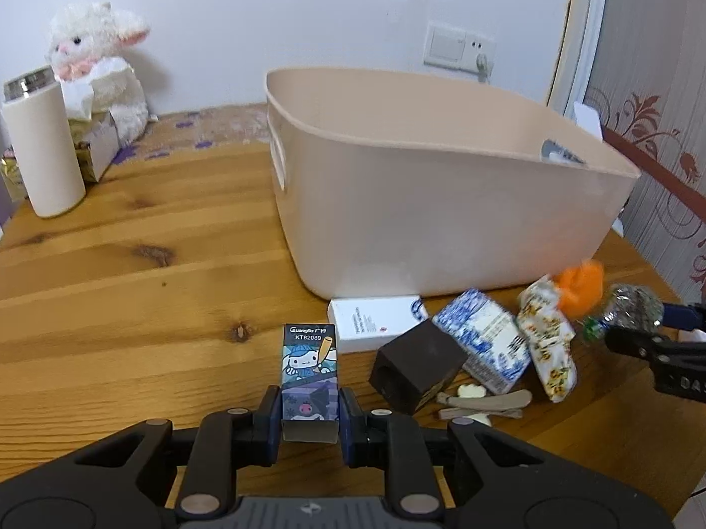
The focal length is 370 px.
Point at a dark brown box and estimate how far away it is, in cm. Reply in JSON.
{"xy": [416, 372], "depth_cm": 17.3}
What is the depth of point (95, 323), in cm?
22.4
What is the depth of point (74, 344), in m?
0.210
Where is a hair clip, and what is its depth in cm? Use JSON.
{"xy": [486, 405], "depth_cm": 18.5}
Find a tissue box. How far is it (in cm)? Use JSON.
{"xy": [100, 139], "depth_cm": 36.1}
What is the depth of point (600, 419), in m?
0.185
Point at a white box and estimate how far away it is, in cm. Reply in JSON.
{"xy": [376, 322], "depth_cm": 21.7}
